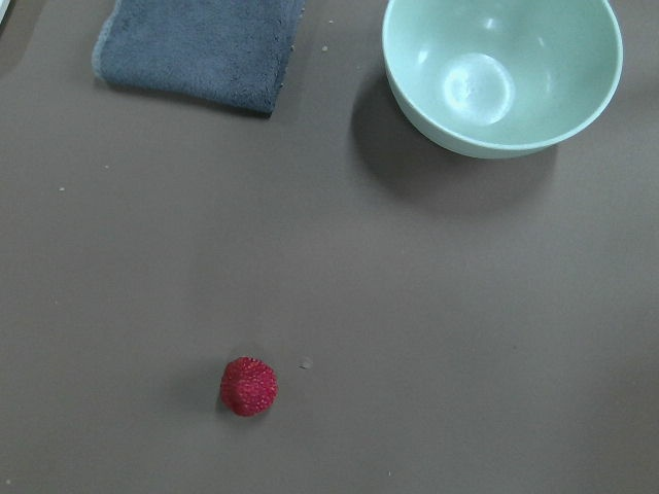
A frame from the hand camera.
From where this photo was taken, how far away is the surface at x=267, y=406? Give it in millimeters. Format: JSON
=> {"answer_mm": 267}
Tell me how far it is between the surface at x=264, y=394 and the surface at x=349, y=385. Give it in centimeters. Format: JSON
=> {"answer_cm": 5.3}
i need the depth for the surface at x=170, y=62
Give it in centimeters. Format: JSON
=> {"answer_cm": 31.7}
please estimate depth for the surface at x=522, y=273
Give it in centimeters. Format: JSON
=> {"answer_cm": 29.8}
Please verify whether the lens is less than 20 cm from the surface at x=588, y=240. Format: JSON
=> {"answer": false}
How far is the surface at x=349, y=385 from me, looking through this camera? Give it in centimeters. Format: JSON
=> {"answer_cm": 28.3}
